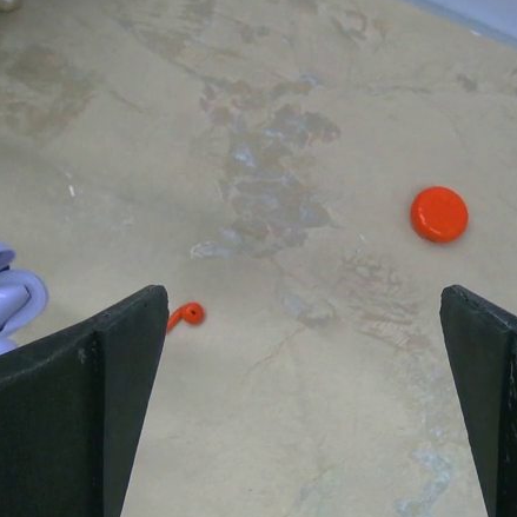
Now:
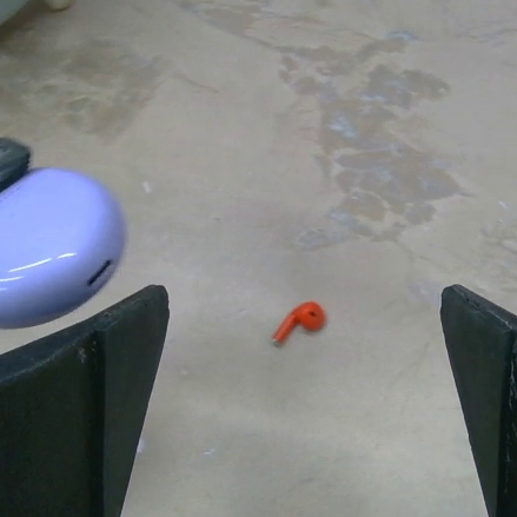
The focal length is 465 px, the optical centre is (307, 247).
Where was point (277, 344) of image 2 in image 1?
hidden
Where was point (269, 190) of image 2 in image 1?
[175, 205]
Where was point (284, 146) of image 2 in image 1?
[193, 168]
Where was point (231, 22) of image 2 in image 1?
[164, 47]
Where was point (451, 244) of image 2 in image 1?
[315, 266]
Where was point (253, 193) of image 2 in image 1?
[162, 206]
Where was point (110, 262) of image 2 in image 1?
moved
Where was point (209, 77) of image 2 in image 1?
[137, 96]
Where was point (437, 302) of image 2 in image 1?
[295, 311]
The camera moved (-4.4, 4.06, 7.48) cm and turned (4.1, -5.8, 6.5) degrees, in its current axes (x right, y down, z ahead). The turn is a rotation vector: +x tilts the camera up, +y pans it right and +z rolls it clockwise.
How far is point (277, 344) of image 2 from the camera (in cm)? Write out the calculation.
Same point in image 1: hidden, so can't triangulate
Depth ≈ 26.5 cm
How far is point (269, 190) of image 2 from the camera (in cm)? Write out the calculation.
Same point in image 1: (175, 205)
Lens distortion: small
Corrected for the turn = (175, 205) rotated by (-4.1, 5.8, -6.5) degrees = (223, 251)
Parallax in y = 251 − 190 = 61 px
Pixels from centre = 251 − 247 = 4 px
Depth = (focal length × move down − pixels from centre × move ahead) ÷ parallax = (465 × 4.06 − 4 × 7.48) ÷ 61 = (1887.9 − 29.92) ÷ 61 = 1857.98 ÷ 61 = 30.5 cm
